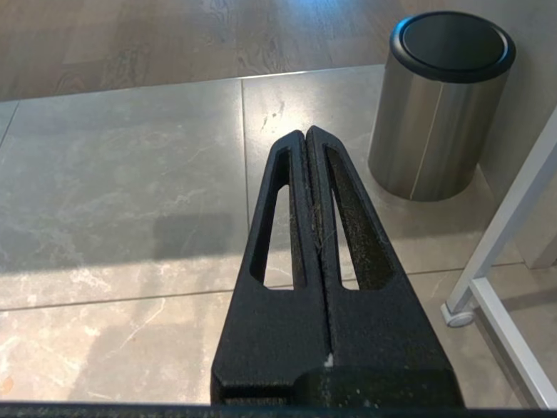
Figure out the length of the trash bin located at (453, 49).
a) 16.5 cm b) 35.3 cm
b

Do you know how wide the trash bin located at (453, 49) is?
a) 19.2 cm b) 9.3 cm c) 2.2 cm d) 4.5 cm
a

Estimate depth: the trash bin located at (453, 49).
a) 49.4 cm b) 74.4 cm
b

